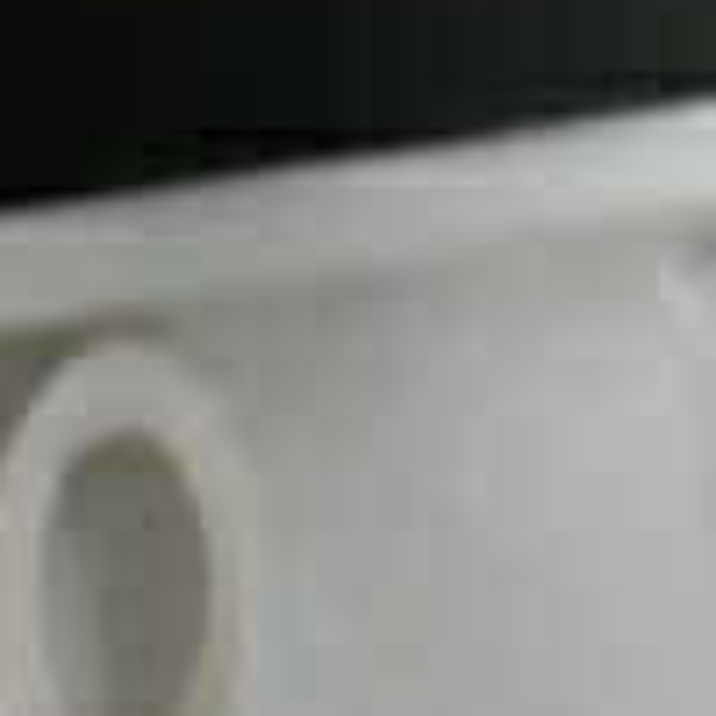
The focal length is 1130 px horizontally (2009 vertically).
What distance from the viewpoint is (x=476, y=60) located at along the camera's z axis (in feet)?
0.54

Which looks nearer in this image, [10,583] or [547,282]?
[10,583]

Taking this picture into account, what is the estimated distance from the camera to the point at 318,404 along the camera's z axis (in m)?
0.16

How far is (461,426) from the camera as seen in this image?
162 mm

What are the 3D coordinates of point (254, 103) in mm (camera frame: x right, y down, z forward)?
(-14, -20, 158)

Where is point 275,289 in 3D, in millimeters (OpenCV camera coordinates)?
(-11, -5, 157)

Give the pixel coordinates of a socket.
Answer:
(118, 597)

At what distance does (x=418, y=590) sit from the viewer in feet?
0.53

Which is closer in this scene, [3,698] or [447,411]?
[3,698]

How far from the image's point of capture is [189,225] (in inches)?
6.05

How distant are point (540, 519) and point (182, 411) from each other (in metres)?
0.05

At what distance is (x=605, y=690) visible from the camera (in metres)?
0.16

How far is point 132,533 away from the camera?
152 mm

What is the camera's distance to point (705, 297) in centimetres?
17.0

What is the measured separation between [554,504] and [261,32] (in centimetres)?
5.6

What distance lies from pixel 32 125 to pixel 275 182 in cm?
3.4
